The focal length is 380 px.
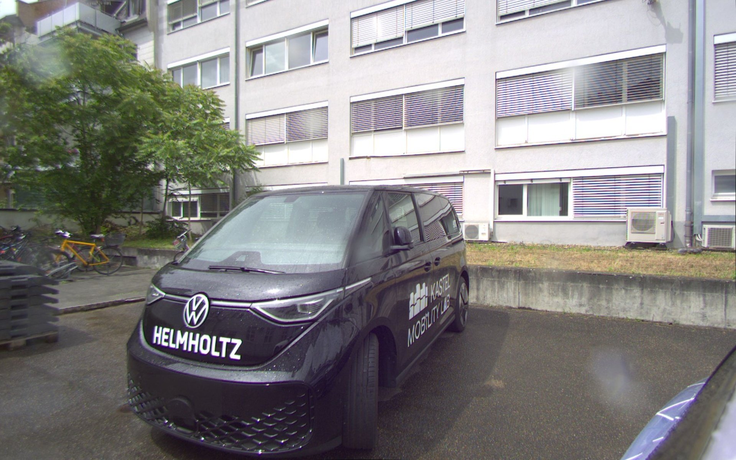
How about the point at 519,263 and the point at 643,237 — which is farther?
the point at 643,237

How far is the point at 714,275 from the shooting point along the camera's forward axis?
5.58m

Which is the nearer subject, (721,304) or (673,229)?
(721,304)

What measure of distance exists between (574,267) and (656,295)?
1.15 meters

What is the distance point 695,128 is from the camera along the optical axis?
31.6 ft

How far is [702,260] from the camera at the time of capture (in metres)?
7.33

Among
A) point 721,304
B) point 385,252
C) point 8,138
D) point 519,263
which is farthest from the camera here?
point 8,138

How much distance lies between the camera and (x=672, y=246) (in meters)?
9.42

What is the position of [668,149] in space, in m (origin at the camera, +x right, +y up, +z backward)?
(7.97, 1.92, -9.92)

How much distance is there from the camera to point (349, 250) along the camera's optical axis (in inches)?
105

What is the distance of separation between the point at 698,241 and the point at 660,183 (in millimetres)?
1667

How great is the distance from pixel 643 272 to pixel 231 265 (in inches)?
242

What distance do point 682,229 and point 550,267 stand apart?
6115 millimetres

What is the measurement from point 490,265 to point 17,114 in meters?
15.0

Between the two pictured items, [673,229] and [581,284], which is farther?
[673,229]

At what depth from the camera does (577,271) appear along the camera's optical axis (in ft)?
20.2

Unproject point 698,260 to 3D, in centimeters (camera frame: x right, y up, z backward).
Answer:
(621, -63, -705)

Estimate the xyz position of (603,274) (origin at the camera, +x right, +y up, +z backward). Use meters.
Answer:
(3.80, -0.74, -6.00)

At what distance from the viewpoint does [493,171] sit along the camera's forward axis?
469 inches

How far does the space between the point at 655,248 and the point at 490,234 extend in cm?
404

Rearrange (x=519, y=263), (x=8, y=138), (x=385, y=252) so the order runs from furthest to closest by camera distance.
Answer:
1. (x=8, y=138)
2. (x=519, y=263)
3. (x=385, y=252)

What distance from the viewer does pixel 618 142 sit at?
10.4 meters

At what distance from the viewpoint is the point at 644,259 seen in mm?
7181
